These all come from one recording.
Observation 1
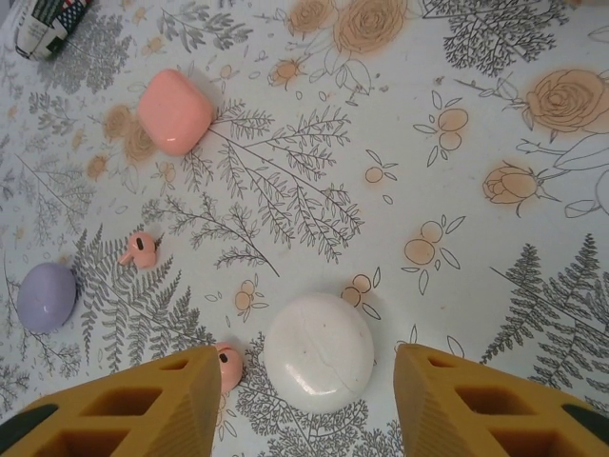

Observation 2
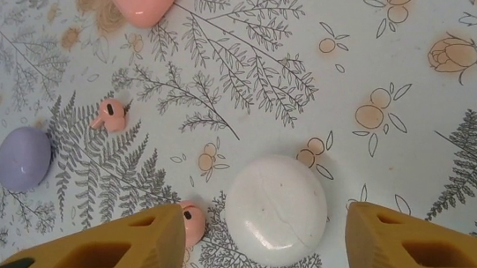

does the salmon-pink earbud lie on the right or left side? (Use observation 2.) left
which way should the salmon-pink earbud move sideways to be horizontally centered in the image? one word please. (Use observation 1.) right
